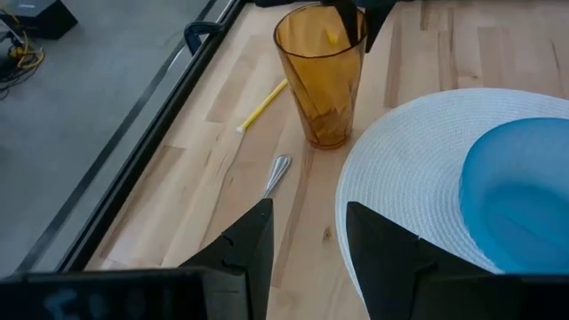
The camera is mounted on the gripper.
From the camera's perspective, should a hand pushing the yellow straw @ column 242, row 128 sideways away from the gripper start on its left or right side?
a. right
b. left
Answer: a
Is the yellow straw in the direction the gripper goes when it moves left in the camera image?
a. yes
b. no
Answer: a
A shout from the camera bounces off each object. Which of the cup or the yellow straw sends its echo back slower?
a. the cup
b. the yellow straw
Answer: b
